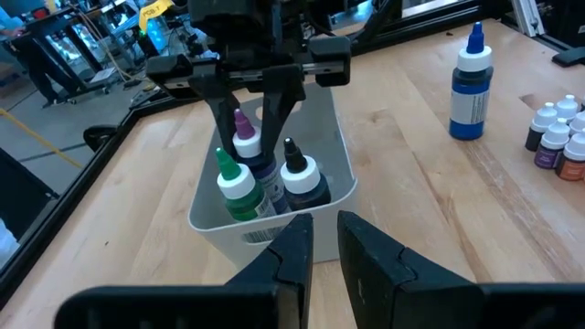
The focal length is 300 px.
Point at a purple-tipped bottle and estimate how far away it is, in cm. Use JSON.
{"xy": [244, 144], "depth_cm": 24.6}
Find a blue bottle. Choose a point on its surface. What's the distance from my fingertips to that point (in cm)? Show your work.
Where the fingertips would meet: at (322, 219), depth ≈ 11.0 cm
Blue bottle: at (469, 84), depth ≈ 28.1 cm
Ahead = object depth − fingertip depth = 28.1 − 11.0 = 17.1 cm
Right of the fingertips ≈ 15.7 cm
Down from the fingertips ≈ -9.8 cm
Straight-line distance = √(ahead² + right² + down²) = √(17.1² + 15.7² + (-9.8)²) = 25.2 cm
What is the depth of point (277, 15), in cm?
27.5
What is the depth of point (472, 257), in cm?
23.0
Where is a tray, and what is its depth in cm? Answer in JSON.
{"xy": [206, 217], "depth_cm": 25.4}
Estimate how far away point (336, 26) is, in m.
0.633
